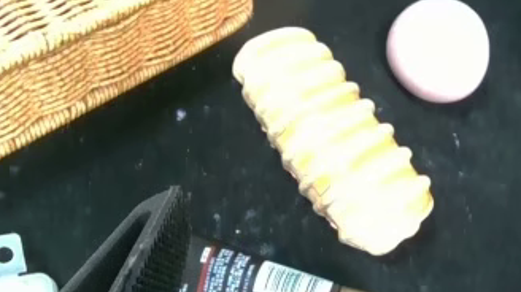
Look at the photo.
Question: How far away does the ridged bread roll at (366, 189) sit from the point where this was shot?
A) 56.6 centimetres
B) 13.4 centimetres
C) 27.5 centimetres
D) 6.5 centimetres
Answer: C)

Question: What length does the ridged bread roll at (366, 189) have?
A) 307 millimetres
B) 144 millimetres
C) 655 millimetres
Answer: B)

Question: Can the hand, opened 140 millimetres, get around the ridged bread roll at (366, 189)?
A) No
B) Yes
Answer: B)

